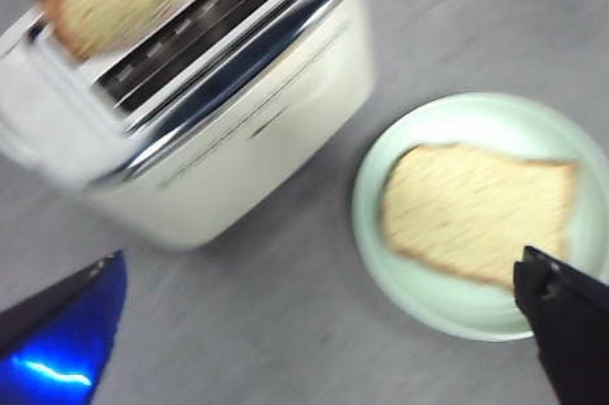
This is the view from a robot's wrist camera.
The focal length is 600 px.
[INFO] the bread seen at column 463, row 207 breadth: 0.143 meters
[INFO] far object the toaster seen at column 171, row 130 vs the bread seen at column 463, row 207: the bread
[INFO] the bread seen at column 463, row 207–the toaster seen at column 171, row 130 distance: 0.245 meters
